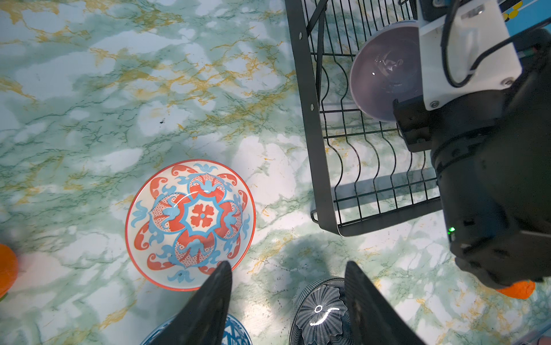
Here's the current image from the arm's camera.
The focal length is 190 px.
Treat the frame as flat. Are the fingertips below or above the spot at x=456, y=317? above
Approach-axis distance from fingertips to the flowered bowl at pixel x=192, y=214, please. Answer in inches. about 5.0 inches
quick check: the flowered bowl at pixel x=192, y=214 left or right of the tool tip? left
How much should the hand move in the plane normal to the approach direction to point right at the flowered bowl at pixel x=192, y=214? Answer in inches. 4.6 inches left and 3.0 inches down
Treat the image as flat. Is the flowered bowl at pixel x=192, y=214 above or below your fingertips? above
